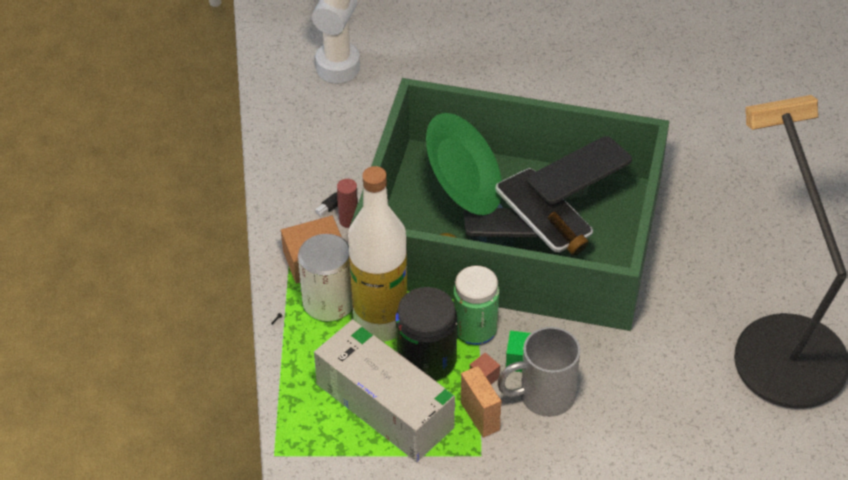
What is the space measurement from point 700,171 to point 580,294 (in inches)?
13.94

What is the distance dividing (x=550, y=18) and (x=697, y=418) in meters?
0.806

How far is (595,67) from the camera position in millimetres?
2703

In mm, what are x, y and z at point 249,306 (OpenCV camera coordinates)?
(-352, 134, 3416)

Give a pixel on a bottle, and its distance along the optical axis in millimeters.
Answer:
(377,259), 2216 millimeters

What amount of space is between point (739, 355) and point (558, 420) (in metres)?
0.268

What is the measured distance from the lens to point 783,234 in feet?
8.114

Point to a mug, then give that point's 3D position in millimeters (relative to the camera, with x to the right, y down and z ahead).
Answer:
(542, 383), at (155, 188, 2215)

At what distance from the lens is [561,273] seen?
230.1cm

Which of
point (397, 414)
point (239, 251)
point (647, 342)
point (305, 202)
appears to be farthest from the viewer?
point (239, 251)

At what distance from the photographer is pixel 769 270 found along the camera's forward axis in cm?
243.0

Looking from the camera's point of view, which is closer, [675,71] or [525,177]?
[525,177]

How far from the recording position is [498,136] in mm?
2548

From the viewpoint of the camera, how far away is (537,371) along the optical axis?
2201mm

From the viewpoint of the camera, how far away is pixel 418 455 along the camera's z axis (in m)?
2.215

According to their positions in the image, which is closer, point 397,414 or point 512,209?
point 397,414

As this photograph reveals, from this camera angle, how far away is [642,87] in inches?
105.21

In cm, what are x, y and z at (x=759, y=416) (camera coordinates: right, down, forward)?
(44.9, 23.6, 226.7)

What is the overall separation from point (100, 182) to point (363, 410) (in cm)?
156.1
